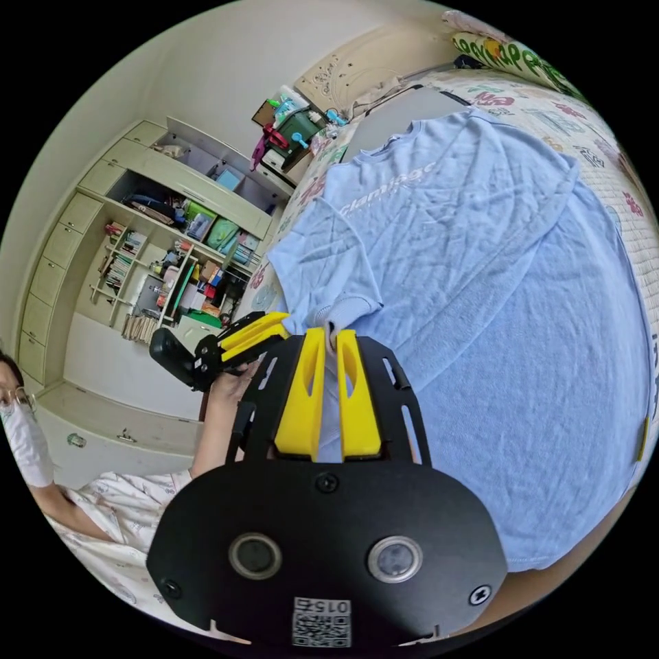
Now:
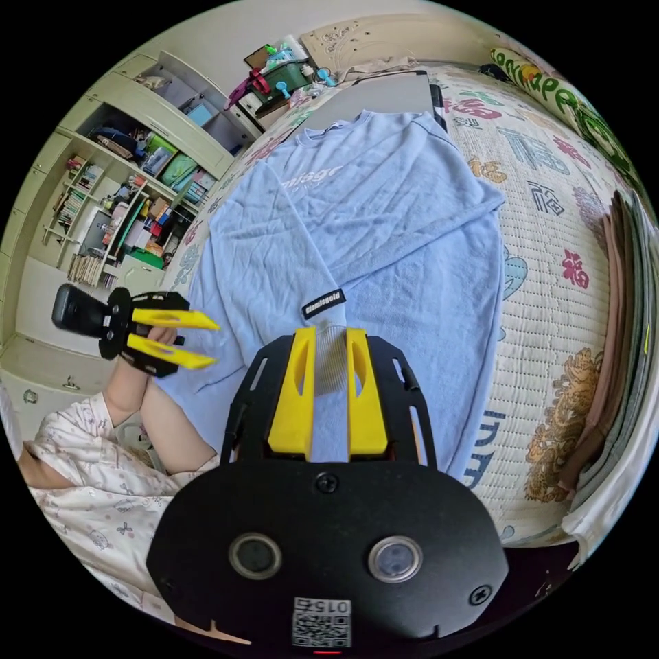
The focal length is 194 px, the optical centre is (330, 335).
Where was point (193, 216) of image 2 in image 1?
[245, 275]
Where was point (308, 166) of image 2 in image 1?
[392, 172]
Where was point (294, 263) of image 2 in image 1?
[450, 244]
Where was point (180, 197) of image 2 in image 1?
[229, 259]
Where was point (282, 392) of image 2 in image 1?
moved
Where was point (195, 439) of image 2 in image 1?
hidden
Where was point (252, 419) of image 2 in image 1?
on the gripper
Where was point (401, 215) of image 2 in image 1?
[531, 185]
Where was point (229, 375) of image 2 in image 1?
hidden
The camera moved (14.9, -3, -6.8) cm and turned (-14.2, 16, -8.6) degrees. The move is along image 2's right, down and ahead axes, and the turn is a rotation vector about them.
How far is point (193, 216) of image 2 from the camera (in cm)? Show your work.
Same point in image 1: (245, 275)
Lens distortion: too large to triangulate
Estimated depth ~ 169.8 cm
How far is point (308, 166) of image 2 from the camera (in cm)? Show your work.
Same point in image 1: (392, 172)
Lens distortion: too large to triangulate
Estimated depth ~ 30.9 cm
